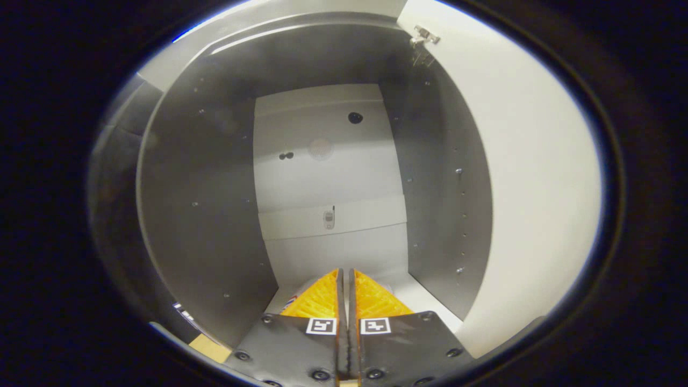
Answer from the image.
Distance of the surface at (299, 229) relative to the home-style shoe cabinet @ (215, 188)? 22 centimeters
As seen in the photo, which lies farther from the camera: the surface at (251, 246) or the surface at (439, 127)? The surface at (251, 246)
What's the range from the camera to the home-style shoe cabinet @ (215, 188)? 22 centimeters
What's the range from the camera to the surface at (456, 162)? 19 centimeters
Looking at this photo, what's the depth of the surface at (299, 229)? 38 centimeters
Is the separation between the surface at (332, 131) and the camera under 60 centimeters? Yes
Give me the depth of the surface at (316, 201). 39 centimeters
What distance separates the surface at (242, 113) from the camera? 30 centimeters
